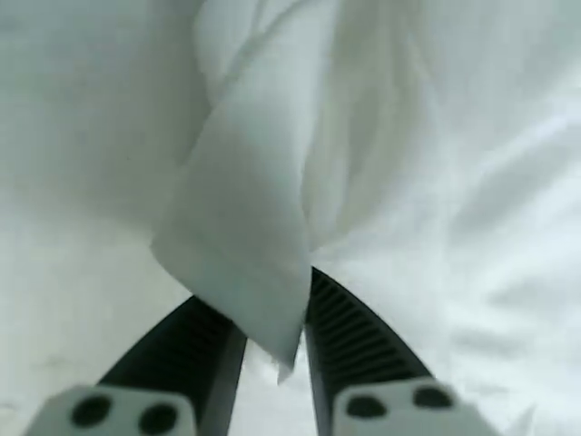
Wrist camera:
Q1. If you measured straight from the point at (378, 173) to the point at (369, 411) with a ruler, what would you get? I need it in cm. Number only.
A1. 7.2

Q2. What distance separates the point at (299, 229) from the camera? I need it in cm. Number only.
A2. 13.1

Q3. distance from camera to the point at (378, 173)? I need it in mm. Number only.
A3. 127

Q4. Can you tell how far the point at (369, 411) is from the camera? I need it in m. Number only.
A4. 0.075

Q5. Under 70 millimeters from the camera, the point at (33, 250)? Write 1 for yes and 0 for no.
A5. 0

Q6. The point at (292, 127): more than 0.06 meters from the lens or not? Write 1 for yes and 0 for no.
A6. 1

